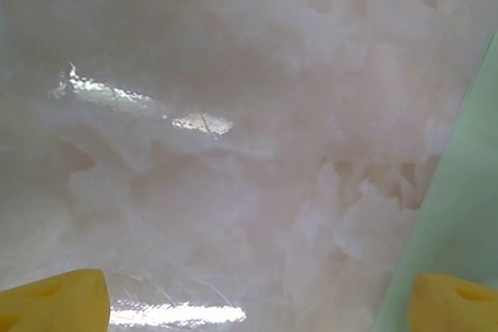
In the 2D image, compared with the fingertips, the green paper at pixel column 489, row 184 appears higher.
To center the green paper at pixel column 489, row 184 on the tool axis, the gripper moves 11.6 cm right and 4.4 cm down.
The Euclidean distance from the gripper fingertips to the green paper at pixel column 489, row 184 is 16.9 cm.
